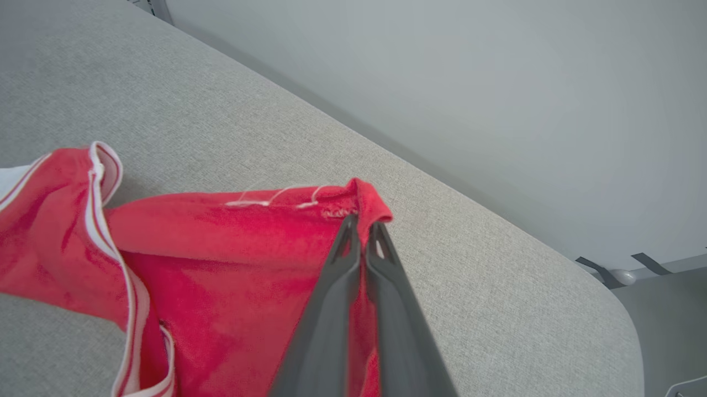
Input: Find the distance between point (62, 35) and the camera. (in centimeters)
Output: 29.1 cm
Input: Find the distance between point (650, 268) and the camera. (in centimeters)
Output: 44.2 cm
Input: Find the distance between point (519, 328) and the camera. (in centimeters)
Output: 25.5 cm
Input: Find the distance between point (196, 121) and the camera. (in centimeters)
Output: 27.5 cm
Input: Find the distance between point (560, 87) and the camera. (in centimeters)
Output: 32.6 cm
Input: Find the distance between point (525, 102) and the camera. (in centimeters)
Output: 36.2 cm
